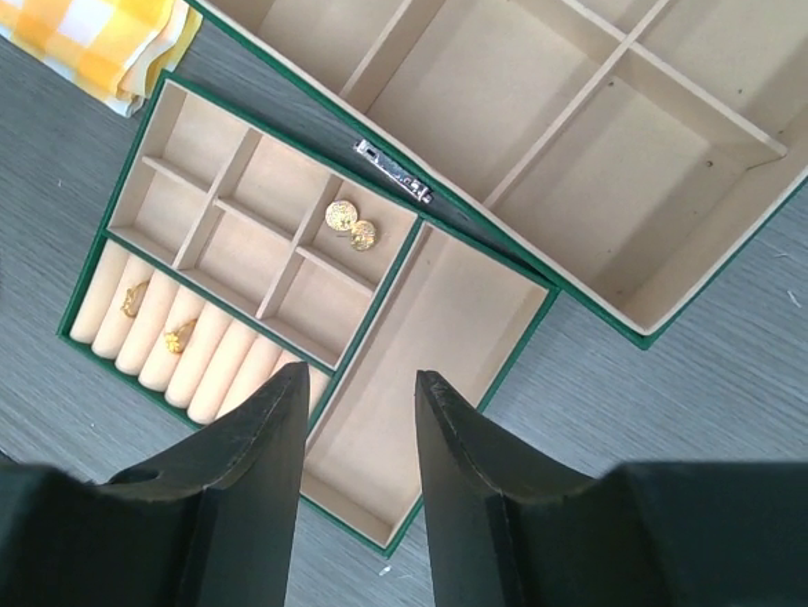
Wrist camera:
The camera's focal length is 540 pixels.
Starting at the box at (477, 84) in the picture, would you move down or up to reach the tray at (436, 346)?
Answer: down
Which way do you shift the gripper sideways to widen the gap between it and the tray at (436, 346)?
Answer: left
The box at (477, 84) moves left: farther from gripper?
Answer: No
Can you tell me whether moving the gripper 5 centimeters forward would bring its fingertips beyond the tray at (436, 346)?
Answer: No
